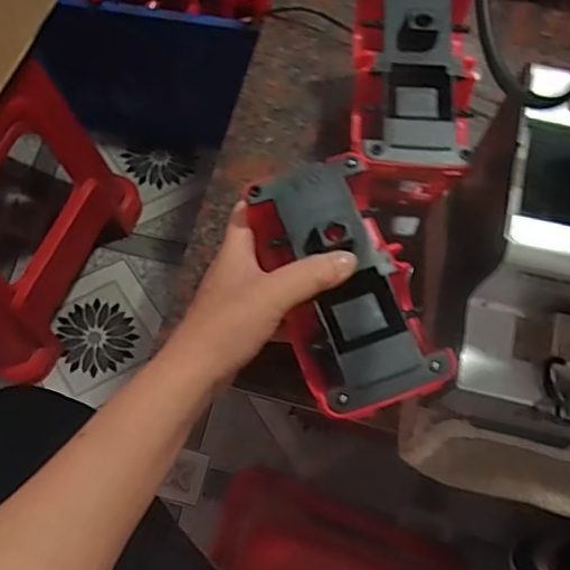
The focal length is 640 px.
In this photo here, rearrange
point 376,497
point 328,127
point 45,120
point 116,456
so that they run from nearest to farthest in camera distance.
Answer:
1. point 116,456
2. point 328,127
3. point 45,120
4. point 376,497

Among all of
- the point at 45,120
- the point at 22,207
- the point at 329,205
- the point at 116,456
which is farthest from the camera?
the point at 22,207

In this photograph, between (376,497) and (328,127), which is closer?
(328,127)

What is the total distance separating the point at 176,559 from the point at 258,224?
283mm

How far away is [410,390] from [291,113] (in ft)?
0.86

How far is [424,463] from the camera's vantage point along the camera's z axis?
15.92 inches

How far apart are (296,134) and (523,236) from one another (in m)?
0.24

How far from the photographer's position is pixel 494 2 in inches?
21.76

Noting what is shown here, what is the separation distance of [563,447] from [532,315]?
4.43 inches

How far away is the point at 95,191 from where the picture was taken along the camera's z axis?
39.52 inches

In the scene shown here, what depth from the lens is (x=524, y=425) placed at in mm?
430

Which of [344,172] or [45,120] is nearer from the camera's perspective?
[344,172]

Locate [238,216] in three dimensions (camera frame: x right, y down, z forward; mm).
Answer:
(-29, -44, 403)

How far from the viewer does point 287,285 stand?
1.157ft

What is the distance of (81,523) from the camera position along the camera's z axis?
12.26 inches

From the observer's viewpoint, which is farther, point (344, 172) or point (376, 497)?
point (376, 497)

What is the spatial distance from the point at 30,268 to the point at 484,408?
0.72 meters

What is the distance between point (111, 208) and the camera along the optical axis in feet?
3.50

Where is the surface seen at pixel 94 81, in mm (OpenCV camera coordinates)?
(-357, -382, 1191)

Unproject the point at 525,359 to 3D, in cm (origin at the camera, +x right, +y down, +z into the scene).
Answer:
(13.7, 4.2, 36.3)

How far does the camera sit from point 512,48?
1.784 ft

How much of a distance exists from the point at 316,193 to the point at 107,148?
969 millimetres

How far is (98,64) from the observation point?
46.17 inches
